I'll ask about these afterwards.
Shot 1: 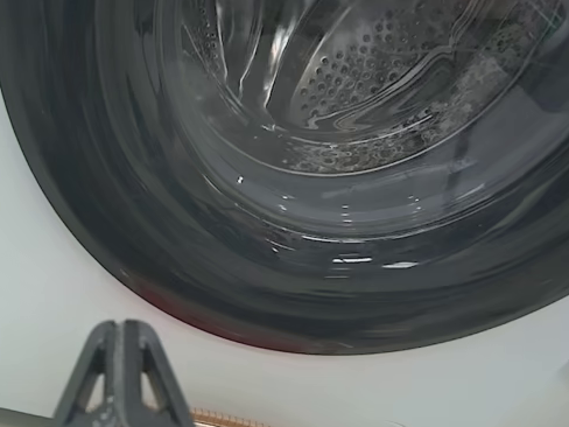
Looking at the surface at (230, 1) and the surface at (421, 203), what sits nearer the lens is the surface at (230, 1).
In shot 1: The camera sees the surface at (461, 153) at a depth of 19.7 in.
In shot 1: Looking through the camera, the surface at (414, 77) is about 18.6 in away.
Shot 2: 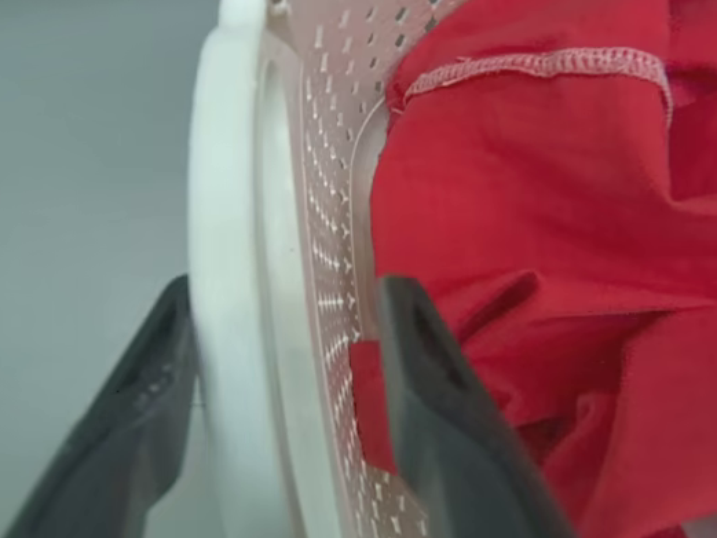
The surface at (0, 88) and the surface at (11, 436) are 5.3 in apart.
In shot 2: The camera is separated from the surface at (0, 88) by 9.7 in.
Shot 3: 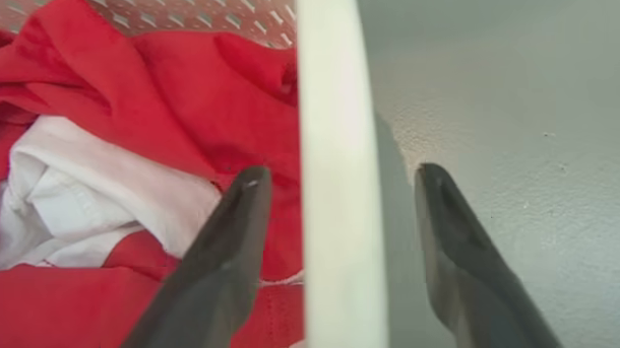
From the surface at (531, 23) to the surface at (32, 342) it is 9.7 in.
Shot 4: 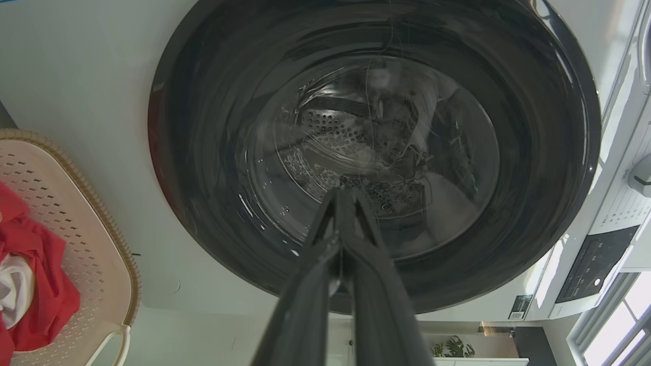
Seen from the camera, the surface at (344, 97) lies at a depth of 14.6 in.
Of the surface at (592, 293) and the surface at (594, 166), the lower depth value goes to the surface at (594, 166).
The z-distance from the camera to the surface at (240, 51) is 12.2 in.
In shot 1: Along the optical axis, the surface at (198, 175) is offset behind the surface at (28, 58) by 3.0 in.
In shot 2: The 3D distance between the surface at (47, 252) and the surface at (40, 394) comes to 2.1 in.
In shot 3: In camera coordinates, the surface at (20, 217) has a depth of 8.0 in.
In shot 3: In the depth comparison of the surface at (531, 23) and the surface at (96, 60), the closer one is the surface at (96, 60).
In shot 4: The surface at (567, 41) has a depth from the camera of 10.0 in.
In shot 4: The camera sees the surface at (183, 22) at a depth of 11.7 in.
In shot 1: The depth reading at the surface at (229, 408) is 22.4 in.
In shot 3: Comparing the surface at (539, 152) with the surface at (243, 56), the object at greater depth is the surface at (539, 152).
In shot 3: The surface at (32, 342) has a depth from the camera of 6.7 in.
